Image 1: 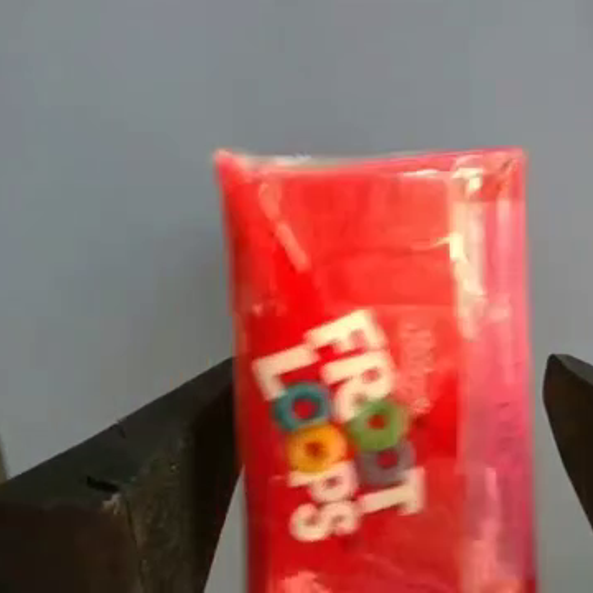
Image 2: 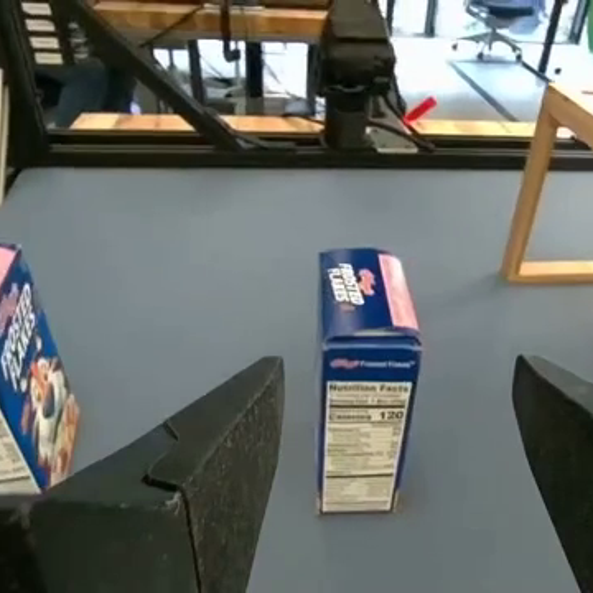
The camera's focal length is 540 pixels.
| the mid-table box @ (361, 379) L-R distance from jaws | 1.0 cm to the left |
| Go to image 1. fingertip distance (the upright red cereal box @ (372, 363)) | 3.9 cm |
